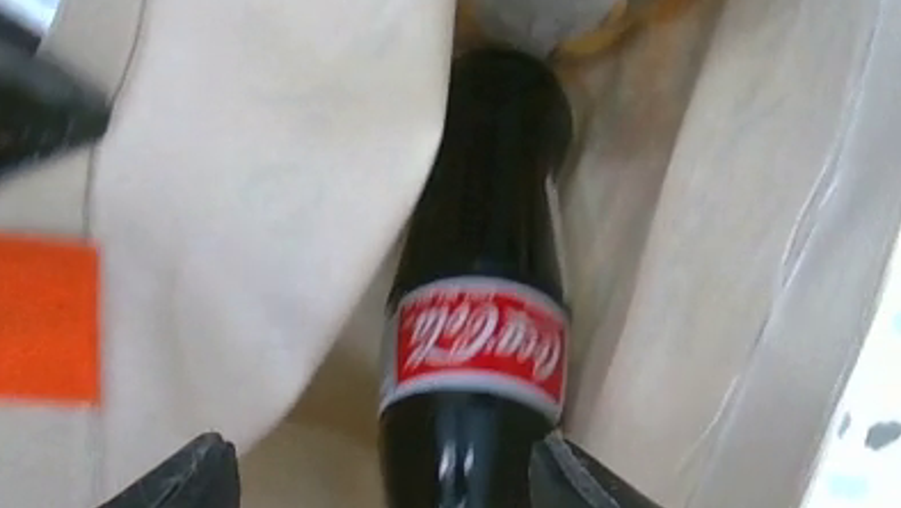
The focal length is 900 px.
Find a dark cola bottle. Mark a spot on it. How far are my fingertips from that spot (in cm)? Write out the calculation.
Where the fingertips would meet: pixel (379, 452), depth: about 14.9 cm
Dark cola bottle: pixel (474, 401), depth: about 25.3 cm
Forward = object depth - fingertip depth = 25.3 - 14.9 = 10.4 cm
Right of the fingertips: about 2.5 cm
Down from the fingertips: about -0.2 cm
Total distance = sqrt(forward^2 + right^2 + down^2) = sqrt(10.4^2 + 2.5^2 + (-0.2)^2) = 10.7 cm
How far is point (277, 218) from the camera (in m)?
0.22
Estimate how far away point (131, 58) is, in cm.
19.2
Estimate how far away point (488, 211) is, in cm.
29.3
